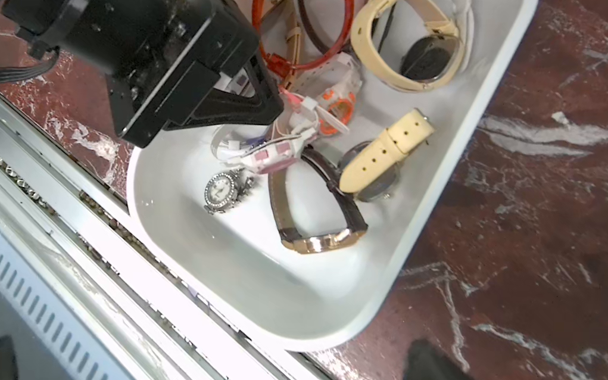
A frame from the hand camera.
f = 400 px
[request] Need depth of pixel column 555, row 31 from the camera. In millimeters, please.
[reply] 279 mm
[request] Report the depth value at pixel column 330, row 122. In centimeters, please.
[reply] 27 cm
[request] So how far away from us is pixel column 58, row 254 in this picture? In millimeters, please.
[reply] 316 mm
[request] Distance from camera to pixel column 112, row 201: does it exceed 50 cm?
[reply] no
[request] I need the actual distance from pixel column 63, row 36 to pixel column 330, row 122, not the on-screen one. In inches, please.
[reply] 7 in
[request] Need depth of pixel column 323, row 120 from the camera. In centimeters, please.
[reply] 27 cm
